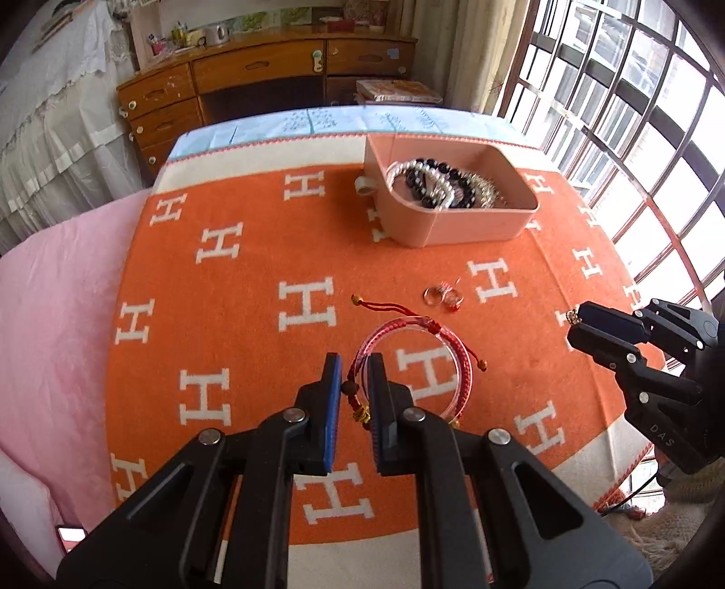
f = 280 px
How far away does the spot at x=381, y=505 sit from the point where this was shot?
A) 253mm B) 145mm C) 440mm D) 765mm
B
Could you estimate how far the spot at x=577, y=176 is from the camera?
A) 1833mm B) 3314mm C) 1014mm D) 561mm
D
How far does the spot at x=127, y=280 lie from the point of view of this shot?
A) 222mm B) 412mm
A
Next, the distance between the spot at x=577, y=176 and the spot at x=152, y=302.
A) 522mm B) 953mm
B
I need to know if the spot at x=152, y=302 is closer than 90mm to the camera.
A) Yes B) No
B
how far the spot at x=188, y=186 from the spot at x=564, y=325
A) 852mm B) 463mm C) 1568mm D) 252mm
B
